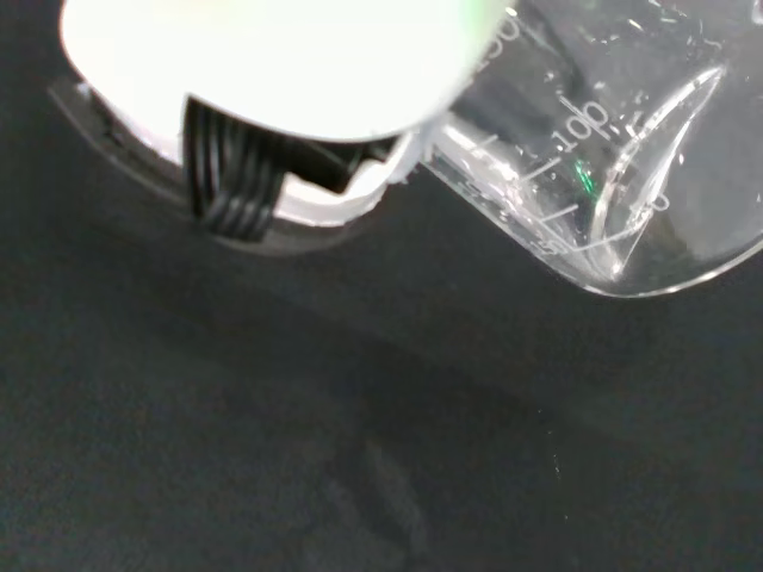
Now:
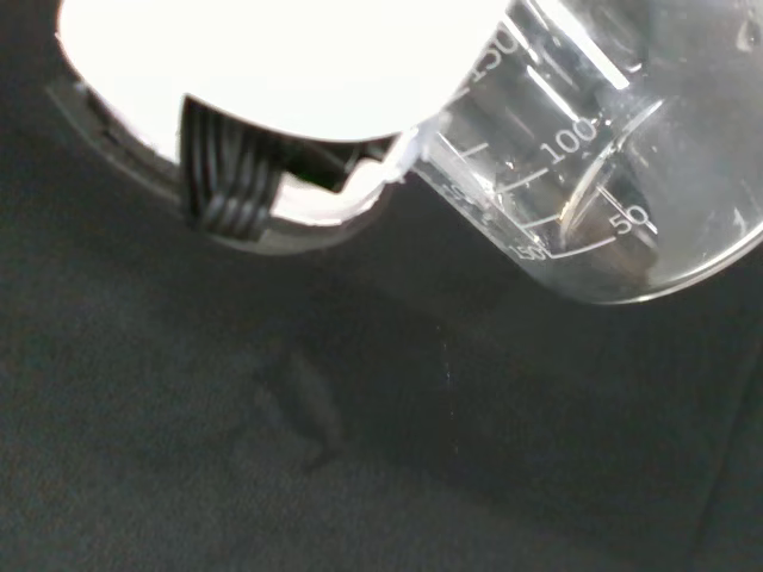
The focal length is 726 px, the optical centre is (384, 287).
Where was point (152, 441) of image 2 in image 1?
[201, 531]
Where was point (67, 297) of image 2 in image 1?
[120, 375]
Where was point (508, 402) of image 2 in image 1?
[619, 496]
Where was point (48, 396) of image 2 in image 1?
[97, 478]
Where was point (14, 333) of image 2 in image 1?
[69, 412]
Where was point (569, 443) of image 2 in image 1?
[707, 552]
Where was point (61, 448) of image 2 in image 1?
[108, 535]
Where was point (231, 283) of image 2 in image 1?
[284, 357]
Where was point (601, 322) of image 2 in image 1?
[731, 398]
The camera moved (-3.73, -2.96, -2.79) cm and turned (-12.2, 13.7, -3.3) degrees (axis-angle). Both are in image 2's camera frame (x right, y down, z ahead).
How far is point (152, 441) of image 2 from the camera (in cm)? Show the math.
Same point in image 1: (201, 531)
Lens distortion: small
With the camera's turn undone = (201, 531) rotated by (12.2, -13.7, 3.3) degrees = (4, 366)
Disparity in x = 4 - 152 = -148 px
Pixels from centre = 4 - 384 = -380 px
Depth = (focal length * move right - pixels from centre * move ahead) / disparity = (726 * (-3.73) - (-380) * (-2.79)) / (-148) = (-2707.98 - 1060.2) / (-148) = -3768.18 / (-148) = 25.5 cm
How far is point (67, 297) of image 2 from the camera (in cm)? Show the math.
Same point in image 1: (120, 375)
Lens distortion: small
With the camera's turn undone = (120, 375) rotated by (12.2, -13.7, 3.3) degrees = (-101, 198)
Disparity in x = -101 - 67 = -168 px
Pixels from centre = -101 - 384 = -485 px
Depth = (focal length * move right - pixels from centre * move ahead) / disparity = (726 * (-3.73) - (-485) * (-2.79)) / (-168) = (-2707.98 - 1353.15) / (-168) = -4061.13 / (-168) = 24.2 cm
